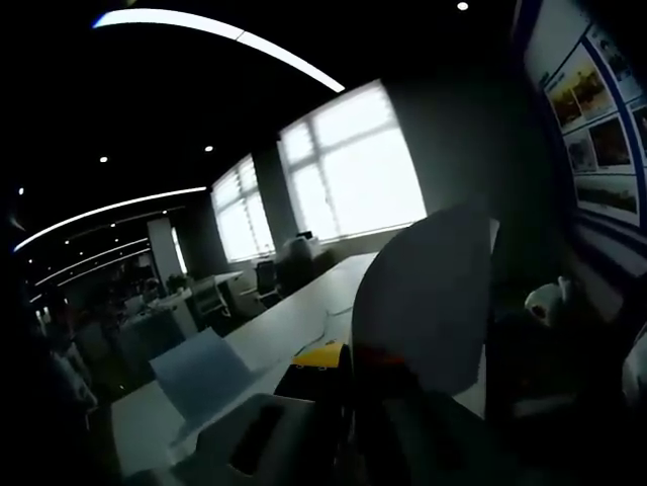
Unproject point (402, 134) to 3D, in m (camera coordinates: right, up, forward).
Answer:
(0.672, 1.187, 2.014)

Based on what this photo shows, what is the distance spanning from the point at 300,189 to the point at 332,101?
131.2cm

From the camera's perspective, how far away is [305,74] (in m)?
1.569

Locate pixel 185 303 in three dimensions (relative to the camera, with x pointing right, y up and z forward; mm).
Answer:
(-2346, -879, 2548)

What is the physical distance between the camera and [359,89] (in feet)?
6.876

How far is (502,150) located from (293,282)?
292.3cm

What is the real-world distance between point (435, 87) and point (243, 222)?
3864 millimetres

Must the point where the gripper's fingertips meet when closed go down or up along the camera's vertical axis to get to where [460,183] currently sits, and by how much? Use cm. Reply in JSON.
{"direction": "up", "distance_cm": 66.6}

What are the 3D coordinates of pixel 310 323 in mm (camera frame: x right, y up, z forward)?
(-138, -370, 963)

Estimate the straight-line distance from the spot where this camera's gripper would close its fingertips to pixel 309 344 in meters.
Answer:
0.745

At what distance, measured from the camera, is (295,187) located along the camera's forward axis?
2994 millimetres

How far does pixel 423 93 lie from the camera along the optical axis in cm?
174.1

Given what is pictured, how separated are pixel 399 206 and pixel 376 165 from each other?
0.532 m

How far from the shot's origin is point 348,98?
2.208 m

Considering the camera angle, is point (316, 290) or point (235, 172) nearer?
point (316, 290)

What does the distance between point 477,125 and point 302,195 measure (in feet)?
7.915

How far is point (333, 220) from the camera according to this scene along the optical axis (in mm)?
2813

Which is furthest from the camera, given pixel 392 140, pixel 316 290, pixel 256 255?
pixel 256 255

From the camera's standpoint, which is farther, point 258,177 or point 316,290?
point 258,177

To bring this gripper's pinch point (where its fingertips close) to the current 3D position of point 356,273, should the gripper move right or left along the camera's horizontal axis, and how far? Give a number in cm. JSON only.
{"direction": "right", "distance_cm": 12.3}

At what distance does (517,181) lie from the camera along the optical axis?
1.522 meters

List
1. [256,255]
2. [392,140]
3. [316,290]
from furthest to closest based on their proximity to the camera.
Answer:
[256,255] → [392,140] → [316,290]

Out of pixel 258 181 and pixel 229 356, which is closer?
pixel 229 356

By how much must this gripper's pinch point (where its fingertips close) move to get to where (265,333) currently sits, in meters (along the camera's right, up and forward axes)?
(-0.370, -0.390, 0.837)

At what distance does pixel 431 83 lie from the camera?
1.653 meters

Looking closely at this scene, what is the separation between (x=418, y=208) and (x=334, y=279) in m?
1.277

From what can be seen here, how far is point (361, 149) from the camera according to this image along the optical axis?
2.343 m
